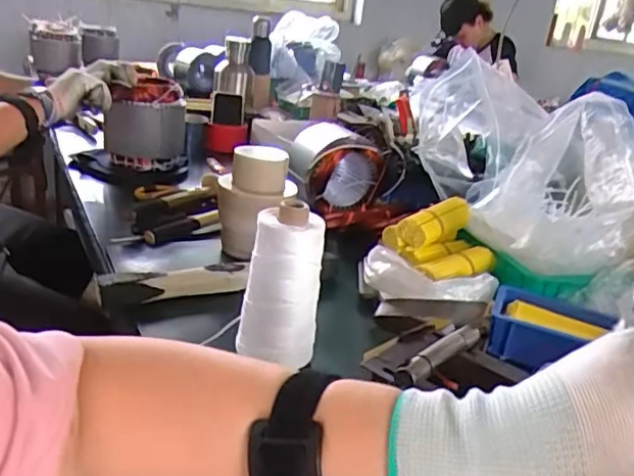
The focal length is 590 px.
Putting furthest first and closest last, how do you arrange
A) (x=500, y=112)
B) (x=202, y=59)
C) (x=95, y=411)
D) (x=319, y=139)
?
(x=202, y=59) > (x=319, y=139) > (x=500, y=112) > (x=95, y=411)

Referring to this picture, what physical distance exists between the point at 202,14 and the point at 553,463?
282.4 centimetres

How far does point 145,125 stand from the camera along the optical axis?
120.6 cm

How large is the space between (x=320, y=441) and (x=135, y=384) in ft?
0.331

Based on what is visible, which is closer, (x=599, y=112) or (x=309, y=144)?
(x=599, y=112)

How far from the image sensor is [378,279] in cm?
76.9

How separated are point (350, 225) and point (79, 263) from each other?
59.6 centimetres

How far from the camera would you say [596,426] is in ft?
0.747

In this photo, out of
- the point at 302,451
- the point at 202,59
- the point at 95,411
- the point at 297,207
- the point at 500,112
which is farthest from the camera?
the point at 202,59

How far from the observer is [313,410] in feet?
0.909

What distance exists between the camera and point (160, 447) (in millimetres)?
287

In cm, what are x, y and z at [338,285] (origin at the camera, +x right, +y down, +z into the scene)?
(3.0, 6.7, 83.1)

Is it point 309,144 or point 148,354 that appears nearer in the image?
point 148,354

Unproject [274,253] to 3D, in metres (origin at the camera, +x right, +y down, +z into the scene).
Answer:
(-0.042, 0.016, 0.578)

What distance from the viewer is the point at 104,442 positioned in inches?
11.63

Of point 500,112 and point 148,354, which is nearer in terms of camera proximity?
point 148,354

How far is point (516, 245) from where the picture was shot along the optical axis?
29.87 inches

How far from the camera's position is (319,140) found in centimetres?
114.0

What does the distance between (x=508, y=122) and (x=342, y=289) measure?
16.15 inches

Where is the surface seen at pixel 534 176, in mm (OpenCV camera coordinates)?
(298, -85, 820)

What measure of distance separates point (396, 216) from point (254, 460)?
27.36 inches

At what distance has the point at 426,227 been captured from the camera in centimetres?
84.0

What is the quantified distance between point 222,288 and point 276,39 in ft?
6.171
